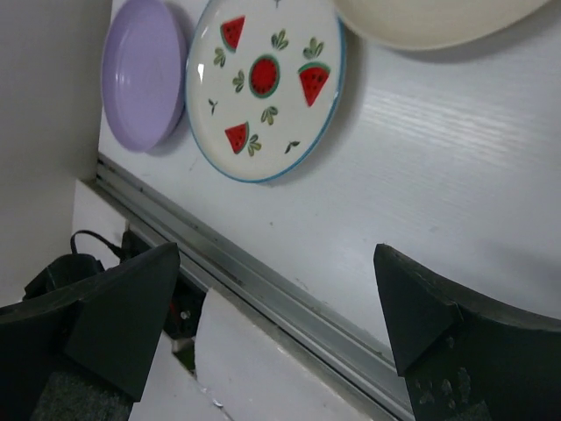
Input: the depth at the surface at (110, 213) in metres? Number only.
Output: 0.569
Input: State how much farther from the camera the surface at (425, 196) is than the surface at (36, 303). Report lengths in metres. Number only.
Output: 0.173
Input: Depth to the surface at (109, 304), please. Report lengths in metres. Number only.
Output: 0.094
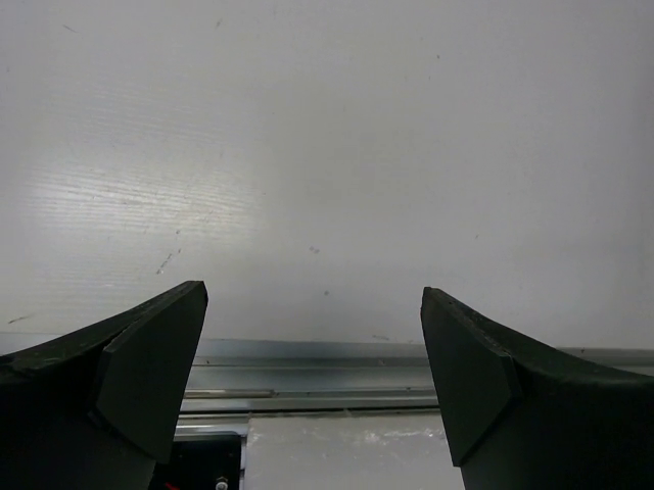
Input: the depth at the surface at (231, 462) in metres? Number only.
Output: 0.343
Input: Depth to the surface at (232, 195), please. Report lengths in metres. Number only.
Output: 0.345
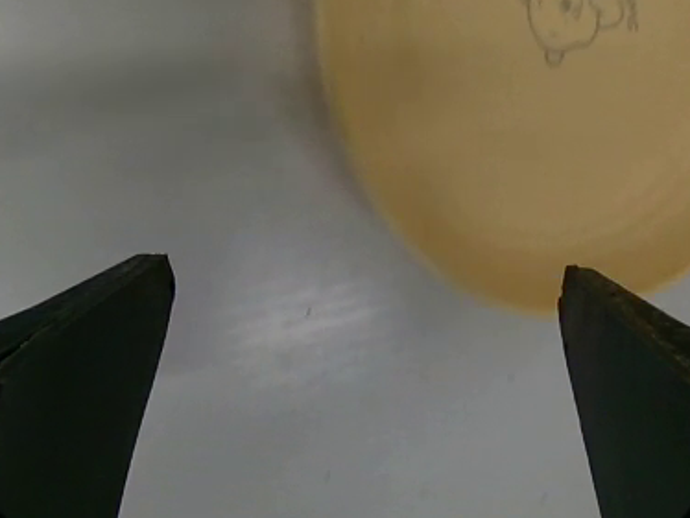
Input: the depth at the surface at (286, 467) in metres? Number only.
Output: 0.238
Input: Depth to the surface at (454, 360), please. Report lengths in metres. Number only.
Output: 0.252
